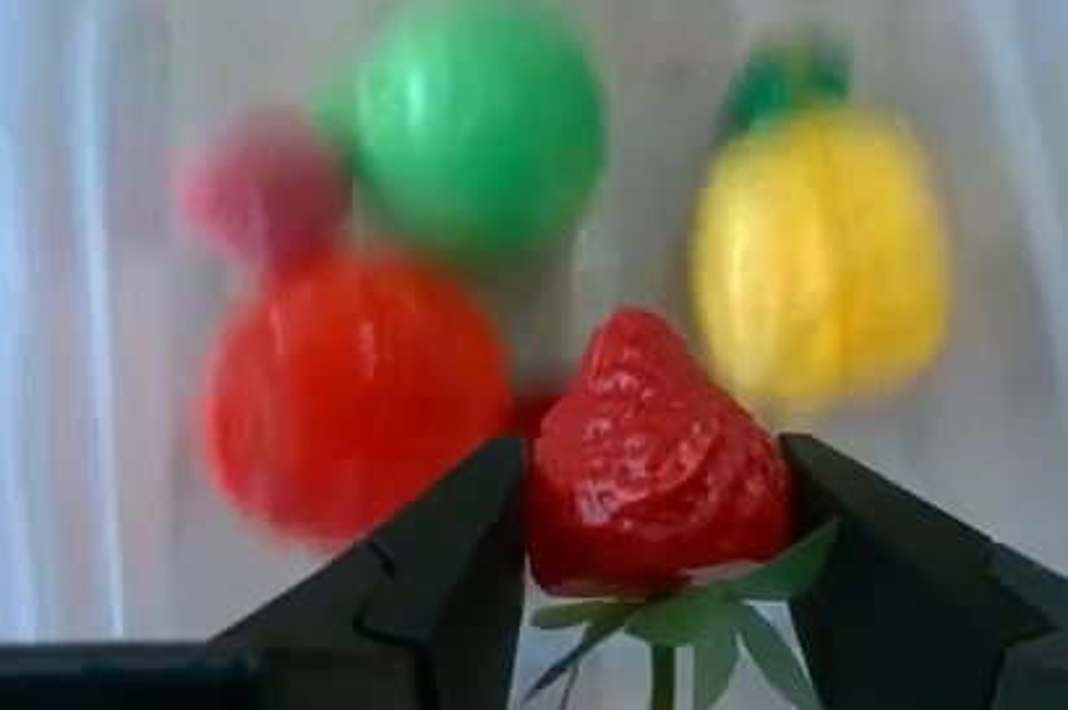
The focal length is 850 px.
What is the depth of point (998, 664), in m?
0.058
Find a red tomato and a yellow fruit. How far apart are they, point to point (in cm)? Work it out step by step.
Red tomato: at (359, 371), depth ≈ 14.0 cm
Yellow fruit: at (823, 288), depth ≈ 15.0 cm
Difference across the image ≈ 8.1 cm
Depth difference = 15.0 - 14.0 = 1.0 cm
Straight-line distance = sqrt(difference across the image^2 + depth difference^2) = sqrt(8.1^2 + 1.0^2) = 8.2 cm
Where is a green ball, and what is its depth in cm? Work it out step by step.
Pixel: (473, 116)
Edges: (358, 167), (600, 83)
Size in pixels = sqrt((600 - 358)^2 + (167 - 83)^2) = 256 px
True size ≈ 4.8 cm
Depth = focal length * true size / size in pixels = 850 * 4.8 / 256 = 15.9 cm
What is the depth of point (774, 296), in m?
0.152
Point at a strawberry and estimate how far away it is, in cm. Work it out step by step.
Pixel: (661, 476)
Edges: (534, 454), (779, 454)
Size in pixels = 779 - 534 = 245 px
True size ≈ 2.7 cm
Depth = focal length * true size / size in pixels = 850 * 2.7 / 245 = 9.4 cm
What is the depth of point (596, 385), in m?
0.100
